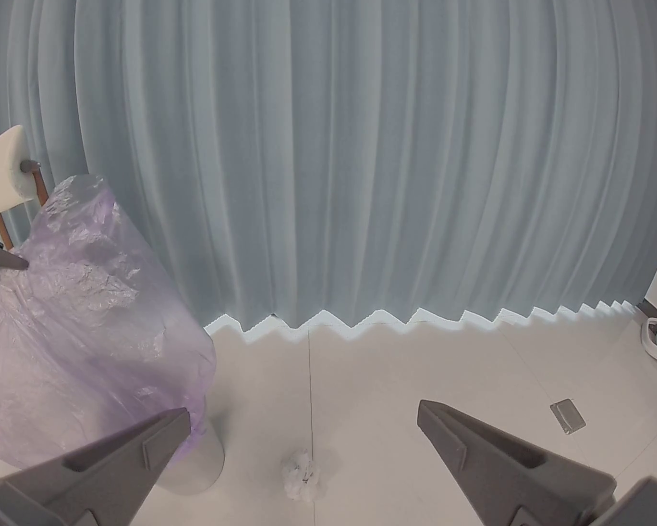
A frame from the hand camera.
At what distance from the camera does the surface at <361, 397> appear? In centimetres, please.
63.2 cm
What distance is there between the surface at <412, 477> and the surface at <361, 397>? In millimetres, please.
250 mm
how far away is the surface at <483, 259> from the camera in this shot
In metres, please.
0.792 m
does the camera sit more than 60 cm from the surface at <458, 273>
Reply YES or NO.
YES
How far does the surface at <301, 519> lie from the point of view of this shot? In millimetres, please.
350 mm
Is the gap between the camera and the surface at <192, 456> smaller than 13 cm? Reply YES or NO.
NO
